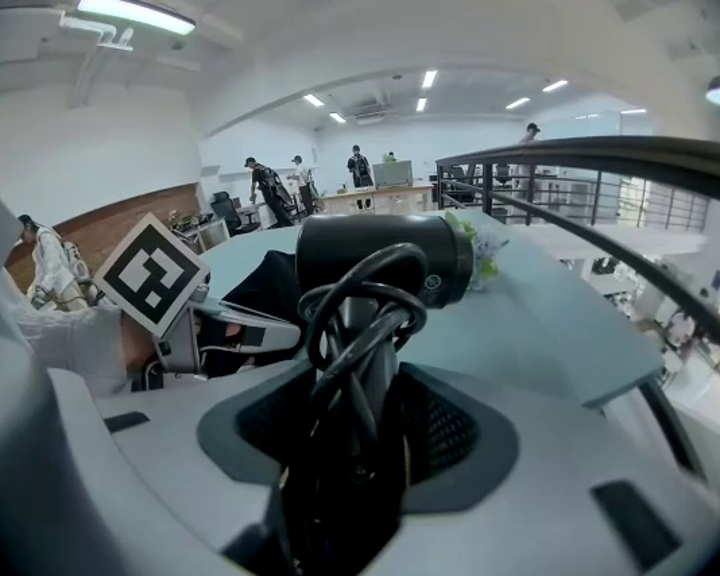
1. Ranking the spot at (353,354) and the spot at (232,149) by distance from the camera, which comes out farther?
The spot at (232,149), by depth.
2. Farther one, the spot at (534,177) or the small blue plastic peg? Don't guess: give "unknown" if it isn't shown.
unknown
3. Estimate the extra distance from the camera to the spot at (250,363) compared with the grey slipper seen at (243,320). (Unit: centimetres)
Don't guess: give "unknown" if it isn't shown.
unknown
4. Pick the nearer of the spot at (360,111) and the black hair dryer. Don't guess: give "unknown" if it isn't shown.
Going with the black hair dryer.
